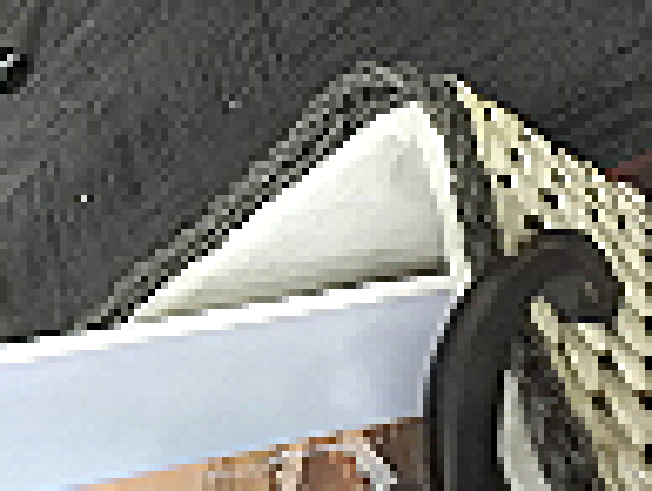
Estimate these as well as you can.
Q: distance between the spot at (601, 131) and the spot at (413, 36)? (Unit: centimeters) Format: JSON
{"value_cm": 16.0}
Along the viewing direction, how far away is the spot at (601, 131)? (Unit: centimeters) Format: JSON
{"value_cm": 35.0}
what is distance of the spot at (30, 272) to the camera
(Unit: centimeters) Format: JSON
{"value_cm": 83.5}
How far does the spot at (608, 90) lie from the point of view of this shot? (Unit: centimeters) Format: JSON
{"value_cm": 34.7}
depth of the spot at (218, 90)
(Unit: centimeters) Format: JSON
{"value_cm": 58.2}
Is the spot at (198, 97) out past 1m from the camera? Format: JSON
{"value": false}
